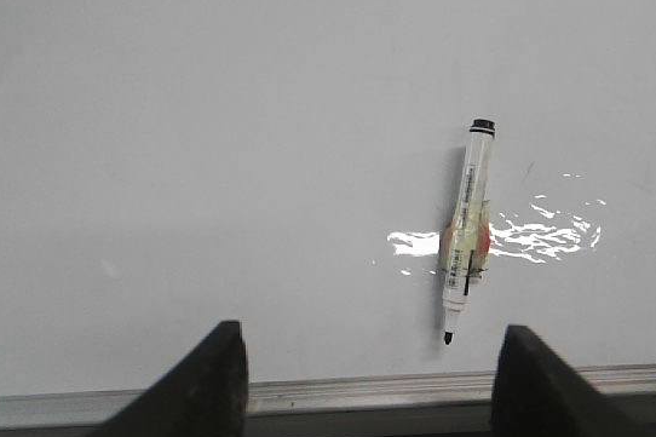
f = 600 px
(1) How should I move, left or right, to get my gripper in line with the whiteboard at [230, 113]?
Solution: For the whiteboard at [230, 113], it's left.
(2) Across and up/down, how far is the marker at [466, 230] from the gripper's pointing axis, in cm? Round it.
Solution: You'd move 6 centimeters to the right and 7 centimeters down.
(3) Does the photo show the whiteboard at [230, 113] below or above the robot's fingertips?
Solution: In the photo, the whiteboard at [230, 113] is above the robot's fingertips.
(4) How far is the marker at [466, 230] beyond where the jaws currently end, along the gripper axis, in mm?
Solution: Around 227 millimeters to go.
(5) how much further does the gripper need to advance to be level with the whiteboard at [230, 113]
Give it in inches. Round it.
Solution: Looks like 11 inches.
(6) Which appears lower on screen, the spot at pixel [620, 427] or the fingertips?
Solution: The spot at pixel [620, 427] is lower in the photo.
